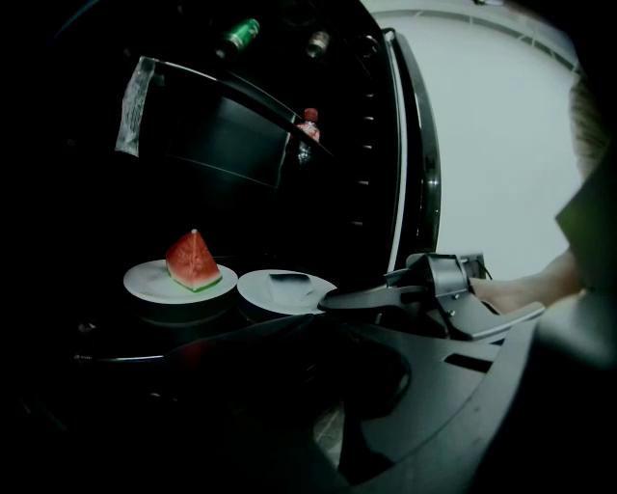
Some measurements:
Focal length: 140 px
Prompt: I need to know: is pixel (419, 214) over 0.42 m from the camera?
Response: No

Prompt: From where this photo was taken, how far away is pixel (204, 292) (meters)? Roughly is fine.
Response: 0.13 m

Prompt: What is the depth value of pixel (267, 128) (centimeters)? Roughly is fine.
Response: 31 cm

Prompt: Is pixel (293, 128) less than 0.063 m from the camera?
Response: No

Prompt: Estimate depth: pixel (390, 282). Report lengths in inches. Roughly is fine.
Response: 5 in

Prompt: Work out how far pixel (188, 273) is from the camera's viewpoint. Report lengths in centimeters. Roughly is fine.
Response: 13 cm

